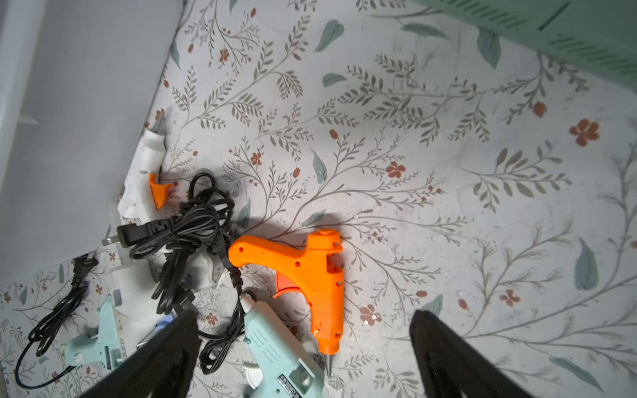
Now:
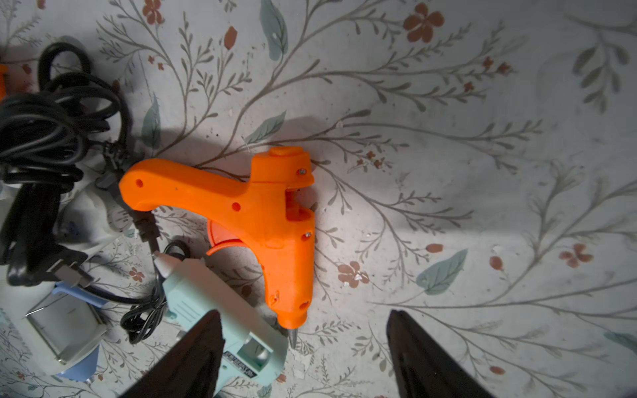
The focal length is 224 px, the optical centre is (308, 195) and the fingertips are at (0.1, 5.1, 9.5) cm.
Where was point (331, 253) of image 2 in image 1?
[354, 298]
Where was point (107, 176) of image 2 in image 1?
[221, 245]
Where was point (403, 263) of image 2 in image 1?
[403, 305]
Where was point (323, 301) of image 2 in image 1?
[350, 338]
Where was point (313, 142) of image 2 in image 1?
[341, 226]
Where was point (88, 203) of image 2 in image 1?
[204, 261]
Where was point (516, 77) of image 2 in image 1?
[447, 195]
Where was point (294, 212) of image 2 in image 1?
[331, 268]
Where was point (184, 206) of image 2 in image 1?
[265, 263]
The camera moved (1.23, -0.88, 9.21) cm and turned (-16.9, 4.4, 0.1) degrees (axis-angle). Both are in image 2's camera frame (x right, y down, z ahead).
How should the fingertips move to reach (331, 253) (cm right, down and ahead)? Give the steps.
Same point in image 1: (354, 298)
Lens distortion: small, but non-square pixels can throw off triangulation
Depth ≈ 14.3 cm
Right of the camera ≈ 1.5 cm
Down from the camera ≈ 3.5 cm
From the fingertips = (right, down, depth) - fingertips = (1.5, 3.5, 14.3) - (0.1, 5.1, 9.5) = (1.4, -1.6, 4.8) cm
If I closed now, would that point be between the fingertips? no
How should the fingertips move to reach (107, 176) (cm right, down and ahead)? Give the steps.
Same point in image 1: (221, 245)
Lens distortion: small
Without the rotation = (221, 245) rotated by (16.9, -4.4, -0.1) degrees = (203, 179)
Shift in x = 203 - 107 = 96 px
Pixels from centre = 203 - 308 = -105 px
Depth = (focal length × move right - pixels from centre × move ahead) / shift = (224 × 1.23 - (-105) × 9.21) / 96 = (275.52 - (-967.05)) / 96 = 1242.57 / 96 = 12.9 cm
Right of the camera = (x - centre x) × depth / focal length = (107 - 308) × 12.9 / 224 = -11.6 cm
Down from the camera = (y - centre y) × depth / focal length = (176 - 195) × 12.9 / 224 = -1.1 cm
From the fingertips = (right, down, depth) - fingertips = (-11.6, -1.1, 12.9) - (0.1, 5.1, 9.5) = (-11.7, -6.2, 3.4) cm
If I closed now, would that point be between the fingertips? no
